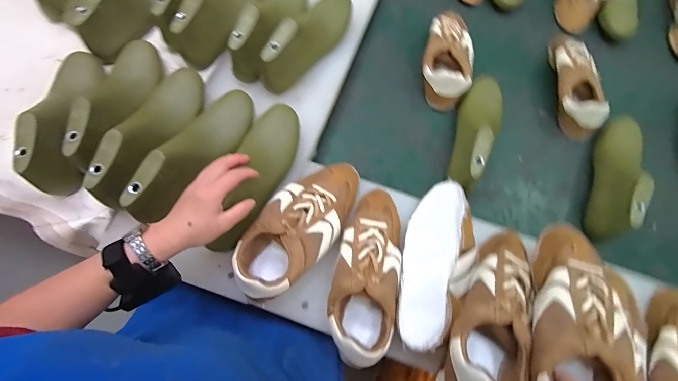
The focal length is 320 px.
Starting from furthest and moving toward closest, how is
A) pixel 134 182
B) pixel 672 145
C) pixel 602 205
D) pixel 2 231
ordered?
pixel 2 231 > pixel 672 145 > pixel 602 205 > pixel 134 182

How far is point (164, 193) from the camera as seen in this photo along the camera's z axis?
45.2 centimetres

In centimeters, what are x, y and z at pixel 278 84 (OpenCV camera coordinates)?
(-11.0, -19.5, 59.1)

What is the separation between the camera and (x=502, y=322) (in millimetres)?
355

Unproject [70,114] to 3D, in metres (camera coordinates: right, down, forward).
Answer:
(-0.371, -0.105, 0.447)

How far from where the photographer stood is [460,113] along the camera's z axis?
0.642 m

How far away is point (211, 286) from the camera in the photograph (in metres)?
0.478

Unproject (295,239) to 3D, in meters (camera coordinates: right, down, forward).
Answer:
(-0.059, 0.067, 0.440)

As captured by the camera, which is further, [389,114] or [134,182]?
[389,114]

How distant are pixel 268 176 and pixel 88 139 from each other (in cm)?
25.9

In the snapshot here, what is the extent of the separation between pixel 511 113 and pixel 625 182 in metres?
0.230

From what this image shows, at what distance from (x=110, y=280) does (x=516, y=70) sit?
2.712 feet

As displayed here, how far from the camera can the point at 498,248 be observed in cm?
43.1

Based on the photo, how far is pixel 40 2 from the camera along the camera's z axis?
586mm

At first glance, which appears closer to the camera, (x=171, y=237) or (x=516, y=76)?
(x=171, y=237)

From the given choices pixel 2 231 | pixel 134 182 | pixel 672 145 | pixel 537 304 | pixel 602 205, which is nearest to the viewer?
pixel 537 304

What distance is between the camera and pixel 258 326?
19.73 inches

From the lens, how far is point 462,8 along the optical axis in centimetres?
75.3

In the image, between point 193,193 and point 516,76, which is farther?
point 516,76

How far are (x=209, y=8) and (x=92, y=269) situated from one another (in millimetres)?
447

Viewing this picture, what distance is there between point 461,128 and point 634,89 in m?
0.435

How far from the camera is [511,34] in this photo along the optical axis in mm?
752

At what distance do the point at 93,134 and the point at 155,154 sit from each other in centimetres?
11.4
